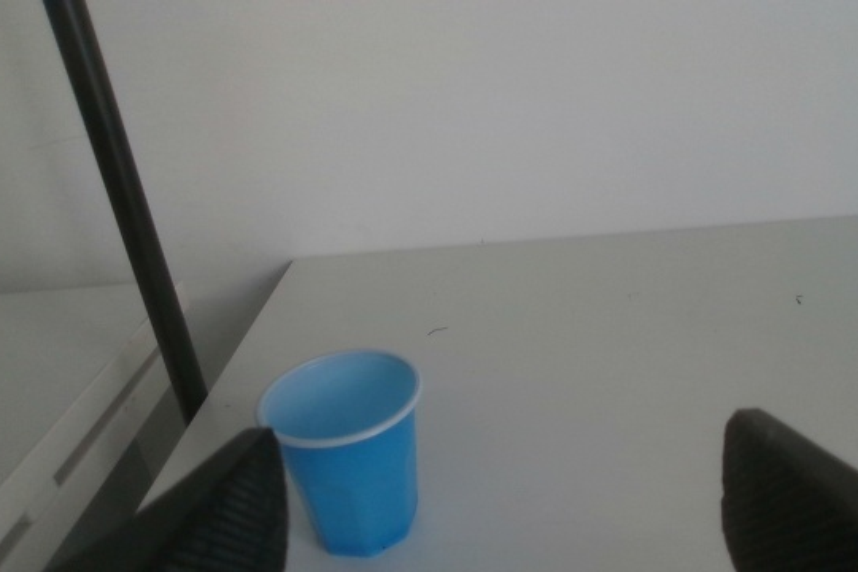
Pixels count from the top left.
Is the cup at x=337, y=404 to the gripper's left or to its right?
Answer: left
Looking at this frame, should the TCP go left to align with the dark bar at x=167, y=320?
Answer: yes
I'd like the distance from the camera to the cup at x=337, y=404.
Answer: 37.2 cm
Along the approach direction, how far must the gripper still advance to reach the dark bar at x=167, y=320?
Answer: 34.2 cm
